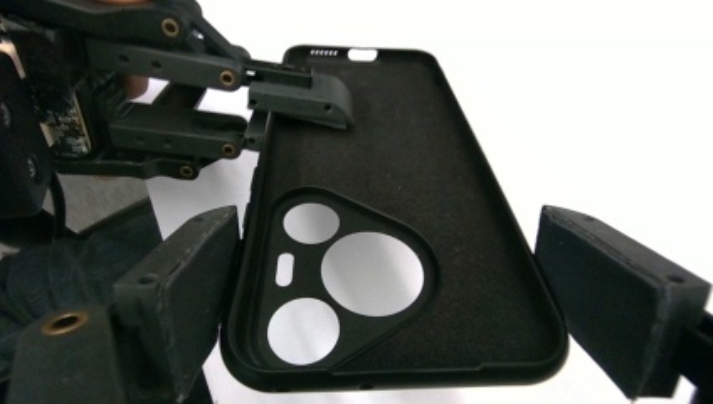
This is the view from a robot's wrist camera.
[request] Find the depth of point column 503, row 24. (Unit: mm) No need to be exact. Answer in a sentence.
[reply] Point column 503, row 24 appears at a camera distance of 279 millimetres.
[request] Please compute the straight-line distance between point column 52, row 253 and point column 631, row 88. (Unit: mm) No need to be exact. Answer in a sentence.
[reply] Point column 631, row 88 lies at a distance from point column 52, row 253 of about 461 millimetres.
[request] Guess how far point column 153, row 228 is from the lens. (Unit: mm) No need to be exact. Answer in a sentence.
[reply] The distance between the lens and point column 153, row 228 is 294 millimetres.
[request] In terms of depth, which comes first from the camera: point column 631, row 88 or point column 463, row 308? Answer in a sentence.
[reply] The nearer to the camera, of point column 631, row 88 and point column 463, row 308, is point column 463, row 308.
[request] Along the viewing direction, how far away is point column 52, row 253? (Unit: mm) No need to be exact. Answer in a sentence.
[reply] In this image, the depth of point column 52, row 253 is roughly 301 millimetres.
